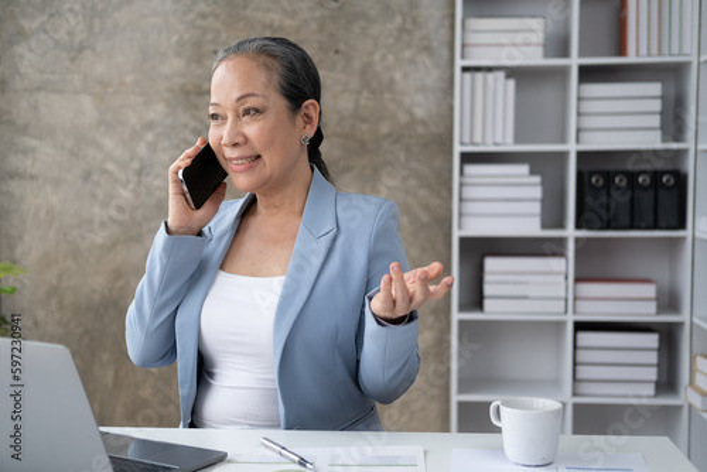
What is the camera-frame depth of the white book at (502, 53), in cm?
291.2
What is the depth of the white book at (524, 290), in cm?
294.7
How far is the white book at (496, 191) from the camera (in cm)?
292.8
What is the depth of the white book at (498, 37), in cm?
290.0
